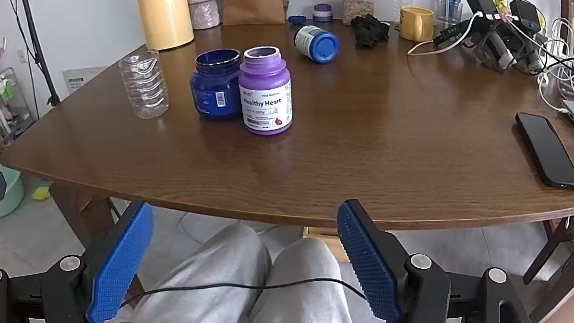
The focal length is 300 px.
What's the real length of the purple jar @ (264, 78), longest dimension?
4.3 inches
Could you tell me the width of the purple jar @ (264, 78)?
2.3 inches
the yellow cup vs the purple jar @ (264, 78), which is further away
the yellow cup
What's the depth to the blue jar @ (216, 76)?
14.9 inches
